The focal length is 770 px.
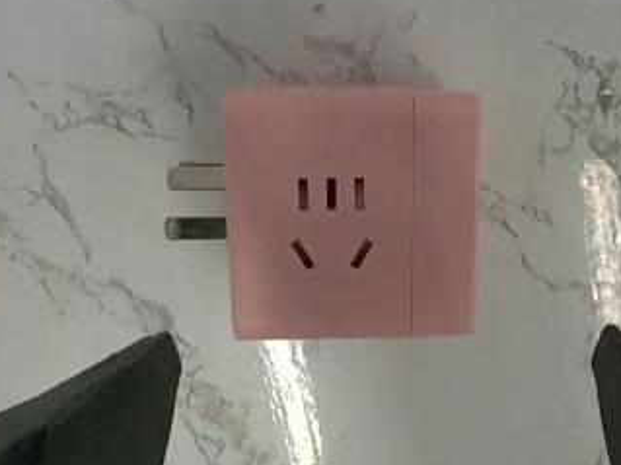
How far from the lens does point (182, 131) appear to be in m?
0.23

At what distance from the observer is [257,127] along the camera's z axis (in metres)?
0.17

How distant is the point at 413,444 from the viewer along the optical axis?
253 mm

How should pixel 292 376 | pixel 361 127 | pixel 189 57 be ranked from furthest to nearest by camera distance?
pixel 292 376, pixel 189 57, pixel 361 127

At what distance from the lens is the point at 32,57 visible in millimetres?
231

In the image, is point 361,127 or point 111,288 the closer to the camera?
point 361,127

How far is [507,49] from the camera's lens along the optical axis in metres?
0.22

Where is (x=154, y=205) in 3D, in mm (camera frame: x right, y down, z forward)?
(-47, -8, 239)

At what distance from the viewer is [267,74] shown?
0.23 metres

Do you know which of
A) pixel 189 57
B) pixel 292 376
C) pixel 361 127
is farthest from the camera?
pixel 292 376

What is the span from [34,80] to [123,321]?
0.253 ft

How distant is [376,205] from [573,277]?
9.5cm

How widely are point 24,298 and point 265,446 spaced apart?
90 millimetres

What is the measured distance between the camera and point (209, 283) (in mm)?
243

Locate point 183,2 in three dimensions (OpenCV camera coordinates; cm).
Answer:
(-3.6, -6.6, 22.5)

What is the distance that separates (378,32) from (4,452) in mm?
167

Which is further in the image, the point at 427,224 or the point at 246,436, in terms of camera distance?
the point at 246,436

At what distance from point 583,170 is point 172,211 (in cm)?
12.7

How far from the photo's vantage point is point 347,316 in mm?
182

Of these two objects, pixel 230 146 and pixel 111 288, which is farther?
pixel 111 288

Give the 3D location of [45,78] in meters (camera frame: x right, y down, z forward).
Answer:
(-0.076, -0.045, 0.232)

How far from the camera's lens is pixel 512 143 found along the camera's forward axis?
0.753ft

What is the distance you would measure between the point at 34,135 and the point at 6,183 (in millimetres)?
17
